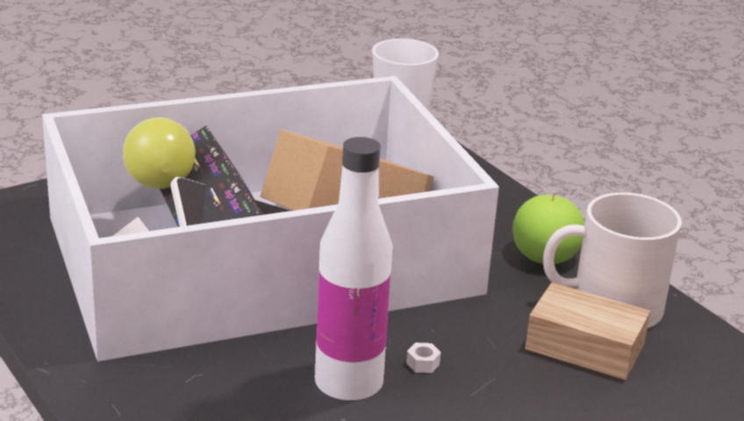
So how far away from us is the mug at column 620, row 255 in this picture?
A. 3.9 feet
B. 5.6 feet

A

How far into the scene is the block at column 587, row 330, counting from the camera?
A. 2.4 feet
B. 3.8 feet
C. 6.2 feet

B

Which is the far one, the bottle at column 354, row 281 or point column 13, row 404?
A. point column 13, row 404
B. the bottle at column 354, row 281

A

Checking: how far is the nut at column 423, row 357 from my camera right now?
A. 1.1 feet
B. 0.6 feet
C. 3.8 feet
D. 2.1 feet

C

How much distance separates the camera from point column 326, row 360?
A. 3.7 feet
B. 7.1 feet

A

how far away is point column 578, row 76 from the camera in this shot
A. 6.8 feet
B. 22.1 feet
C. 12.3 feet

C

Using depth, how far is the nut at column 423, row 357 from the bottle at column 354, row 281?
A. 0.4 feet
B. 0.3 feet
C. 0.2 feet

A

